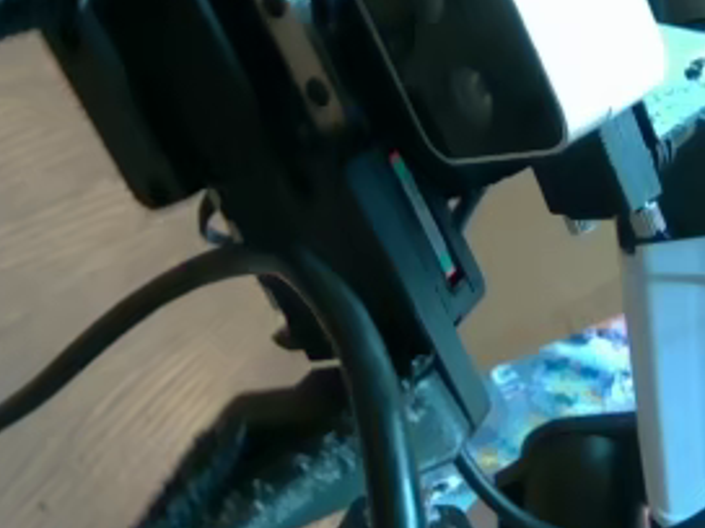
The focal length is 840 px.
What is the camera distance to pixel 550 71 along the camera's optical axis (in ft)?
0.388

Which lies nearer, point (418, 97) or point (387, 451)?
point (387, 451)

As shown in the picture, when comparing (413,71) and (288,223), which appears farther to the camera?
(288,223)

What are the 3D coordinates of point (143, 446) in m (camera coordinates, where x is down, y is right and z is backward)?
(0.155, -0.176, -0.738)

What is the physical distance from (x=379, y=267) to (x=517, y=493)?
28.5 cm

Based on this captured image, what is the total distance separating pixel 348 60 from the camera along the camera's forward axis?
17.7 centimetres

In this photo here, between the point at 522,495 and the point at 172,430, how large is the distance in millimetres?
427

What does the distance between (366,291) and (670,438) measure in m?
0.203

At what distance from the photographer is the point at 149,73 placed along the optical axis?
0.192 metres

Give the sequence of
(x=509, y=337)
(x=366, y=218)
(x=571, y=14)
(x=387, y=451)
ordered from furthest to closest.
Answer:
(x=509, y=337), (x=366, y=218), (x=571, y=14), (x=387, y=451)

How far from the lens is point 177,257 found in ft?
2.869

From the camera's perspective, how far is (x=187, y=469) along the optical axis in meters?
0.188

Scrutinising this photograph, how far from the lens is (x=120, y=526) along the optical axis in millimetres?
686

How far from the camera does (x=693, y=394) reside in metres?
0.313

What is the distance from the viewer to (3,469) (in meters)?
0.630

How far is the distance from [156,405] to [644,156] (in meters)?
0.686

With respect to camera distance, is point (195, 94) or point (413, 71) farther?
point (195, 94)

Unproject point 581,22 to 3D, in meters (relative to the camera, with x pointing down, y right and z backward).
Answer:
(-0.035, 0.034, -0.120)

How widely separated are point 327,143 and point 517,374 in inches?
37.41

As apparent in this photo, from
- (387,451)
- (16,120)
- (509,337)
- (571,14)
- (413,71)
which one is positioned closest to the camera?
(387,451)

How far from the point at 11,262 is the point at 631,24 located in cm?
67.3

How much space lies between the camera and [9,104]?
0.783m

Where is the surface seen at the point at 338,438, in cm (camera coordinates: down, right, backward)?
(3.6, -0.3, -17.6)
